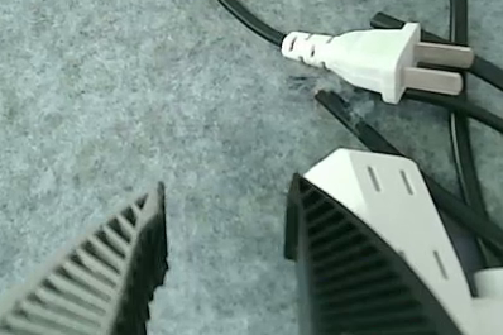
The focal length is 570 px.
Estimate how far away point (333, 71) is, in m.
0.179
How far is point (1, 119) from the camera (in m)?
0.195
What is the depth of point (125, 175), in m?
0.181
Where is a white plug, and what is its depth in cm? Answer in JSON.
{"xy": [377, 61], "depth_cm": 16.0}
